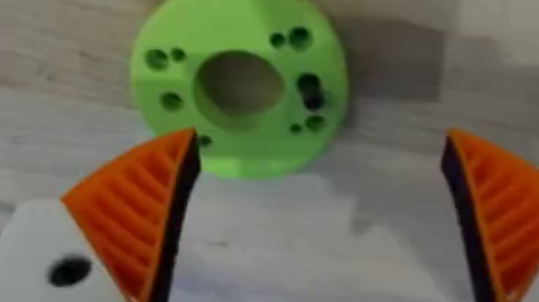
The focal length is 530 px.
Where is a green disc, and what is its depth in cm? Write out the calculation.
Location: (237, 64)
Endpoints: (157, 9), (328, 139)
Span in pixels = √((328 - 157)² + (139 - 9)²) = 215 px
Actual span ≈ 8.5 cm
Depth = focal length × actual span / span in pixels = 530 × 8.5 / 215 = 21.0 cm
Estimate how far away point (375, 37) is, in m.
0.22
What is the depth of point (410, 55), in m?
0.23
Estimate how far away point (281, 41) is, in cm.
20.9
